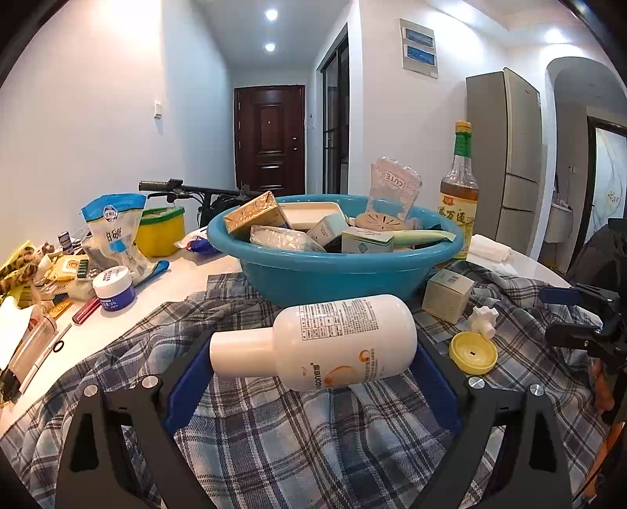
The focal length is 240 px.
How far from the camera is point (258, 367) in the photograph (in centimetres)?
9.2

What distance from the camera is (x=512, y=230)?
52.39 inches

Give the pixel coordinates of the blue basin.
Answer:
(333, 274)

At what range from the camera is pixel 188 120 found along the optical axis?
4.670 feet

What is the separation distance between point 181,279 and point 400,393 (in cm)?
35.5

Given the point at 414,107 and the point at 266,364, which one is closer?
the point at 266,364

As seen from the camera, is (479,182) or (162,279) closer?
(162,279)

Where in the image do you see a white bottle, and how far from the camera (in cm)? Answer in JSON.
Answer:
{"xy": [314, 343], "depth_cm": 8.8}

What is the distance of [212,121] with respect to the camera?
213.2 centimetres

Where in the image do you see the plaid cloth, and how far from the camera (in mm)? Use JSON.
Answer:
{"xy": [294, 443], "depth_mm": 137}

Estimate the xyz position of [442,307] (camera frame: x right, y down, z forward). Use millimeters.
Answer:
(159, 53, 263)

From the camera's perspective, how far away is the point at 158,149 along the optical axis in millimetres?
1040

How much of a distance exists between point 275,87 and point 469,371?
436.3 centimetres

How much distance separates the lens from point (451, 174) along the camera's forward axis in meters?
0.335

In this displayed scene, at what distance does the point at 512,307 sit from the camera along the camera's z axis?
21.8 cm

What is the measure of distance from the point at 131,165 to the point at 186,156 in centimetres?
80.7

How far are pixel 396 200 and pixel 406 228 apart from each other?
44 mm

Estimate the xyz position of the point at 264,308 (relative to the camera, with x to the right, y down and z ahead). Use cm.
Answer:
(-5.7, 5.2, 28.0)

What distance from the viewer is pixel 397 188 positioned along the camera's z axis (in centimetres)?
31.4

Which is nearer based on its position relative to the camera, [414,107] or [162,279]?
[162,279]
